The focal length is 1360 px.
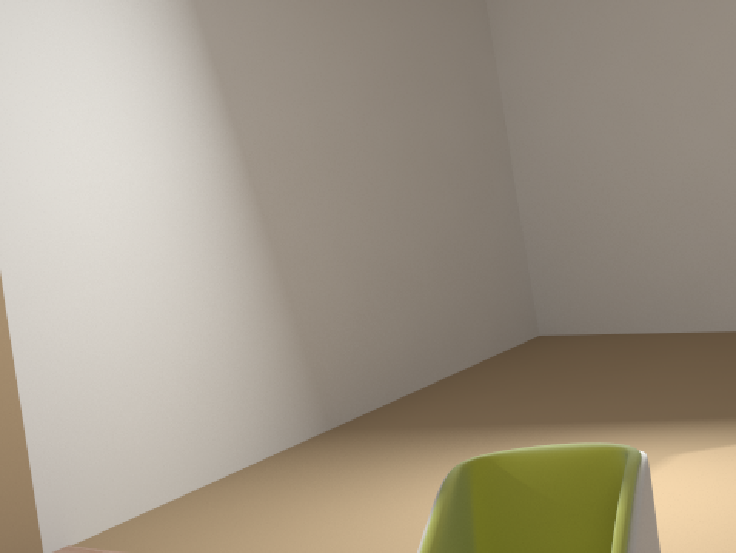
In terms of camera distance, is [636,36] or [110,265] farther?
[636,36]

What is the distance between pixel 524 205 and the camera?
24.9 ft

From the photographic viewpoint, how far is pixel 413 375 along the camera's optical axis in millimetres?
6890

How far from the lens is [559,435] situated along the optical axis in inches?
221

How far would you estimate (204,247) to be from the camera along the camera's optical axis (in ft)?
19.3

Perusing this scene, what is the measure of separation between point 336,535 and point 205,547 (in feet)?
1.60

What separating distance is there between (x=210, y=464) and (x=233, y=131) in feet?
4.61

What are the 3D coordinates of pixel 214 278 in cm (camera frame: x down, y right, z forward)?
(0, -65, 594)

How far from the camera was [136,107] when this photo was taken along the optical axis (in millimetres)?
5631

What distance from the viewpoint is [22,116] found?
5.23 m

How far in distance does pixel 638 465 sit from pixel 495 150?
529cm

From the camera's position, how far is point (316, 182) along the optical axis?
6.41m

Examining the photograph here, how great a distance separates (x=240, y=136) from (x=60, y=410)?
1.43 meters

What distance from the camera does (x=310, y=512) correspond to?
206 inches

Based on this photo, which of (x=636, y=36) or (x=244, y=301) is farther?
(x=636, y=36)

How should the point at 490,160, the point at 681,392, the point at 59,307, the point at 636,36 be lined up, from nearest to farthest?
the point at 59,307 < the point at 681,392 < the point at 636,36 < the point at 490,160

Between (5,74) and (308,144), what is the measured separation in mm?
1627

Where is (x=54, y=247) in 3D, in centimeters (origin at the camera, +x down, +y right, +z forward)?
(-12, -119, 534)

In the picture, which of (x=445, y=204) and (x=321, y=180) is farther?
(x=445, y=204)

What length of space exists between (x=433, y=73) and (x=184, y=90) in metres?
1.72

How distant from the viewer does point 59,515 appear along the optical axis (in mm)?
5348

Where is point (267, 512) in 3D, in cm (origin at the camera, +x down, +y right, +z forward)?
(86, -37, 533)

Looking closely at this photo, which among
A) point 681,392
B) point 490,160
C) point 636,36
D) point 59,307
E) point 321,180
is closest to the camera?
point 59,307
